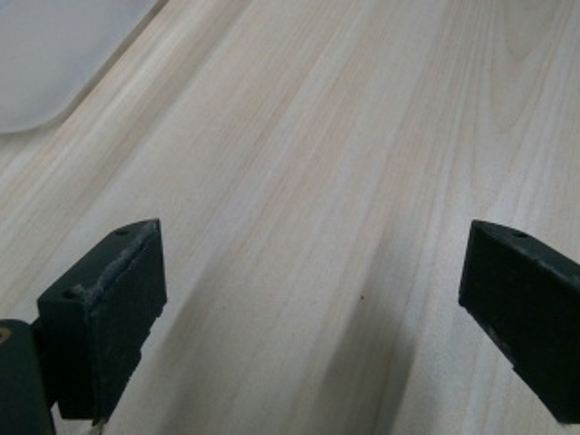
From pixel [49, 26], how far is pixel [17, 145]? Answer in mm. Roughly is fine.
About 46 mm.
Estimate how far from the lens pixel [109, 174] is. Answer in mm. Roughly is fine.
Roughly 131 mm from the viewpoint.
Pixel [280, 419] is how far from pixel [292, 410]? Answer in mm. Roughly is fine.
Just about 4 mm.
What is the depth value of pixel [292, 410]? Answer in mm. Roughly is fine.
It's about 107 mm away.
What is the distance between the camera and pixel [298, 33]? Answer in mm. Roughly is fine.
Close to 168 mm.
